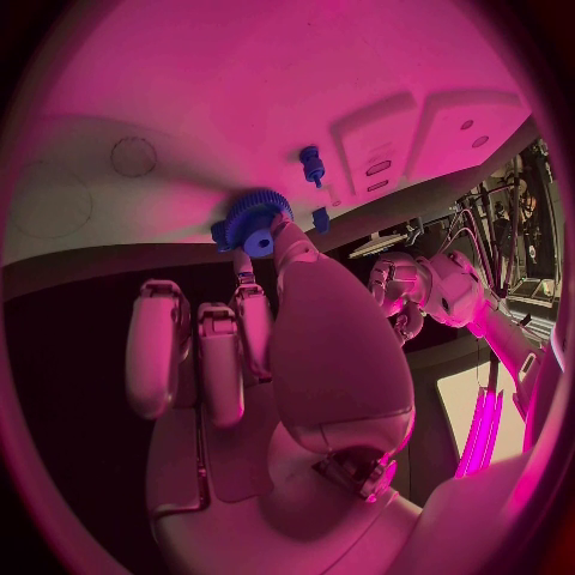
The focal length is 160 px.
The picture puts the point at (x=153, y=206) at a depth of 8.5 cm.
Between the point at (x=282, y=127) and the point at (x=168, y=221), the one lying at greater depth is the point at (x=168, y=221).
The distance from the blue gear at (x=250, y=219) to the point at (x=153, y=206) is 7.6 cm.
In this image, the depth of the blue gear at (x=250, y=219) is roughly 12.8 cm.
